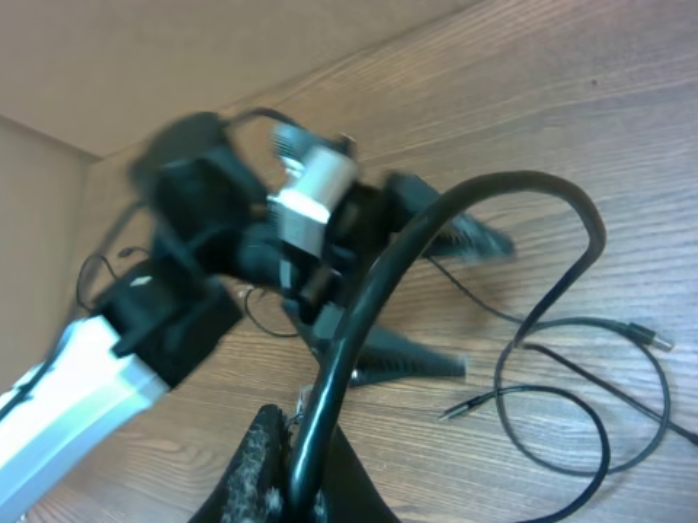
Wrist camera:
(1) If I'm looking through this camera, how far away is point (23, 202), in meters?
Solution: 0.922 meters
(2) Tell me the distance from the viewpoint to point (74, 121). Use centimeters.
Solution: 85.2 centimeters
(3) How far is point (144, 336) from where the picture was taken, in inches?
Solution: 10.8 inches
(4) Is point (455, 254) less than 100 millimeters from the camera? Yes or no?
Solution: no
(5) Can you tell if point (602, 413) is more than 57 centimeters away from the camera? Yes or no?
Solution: no
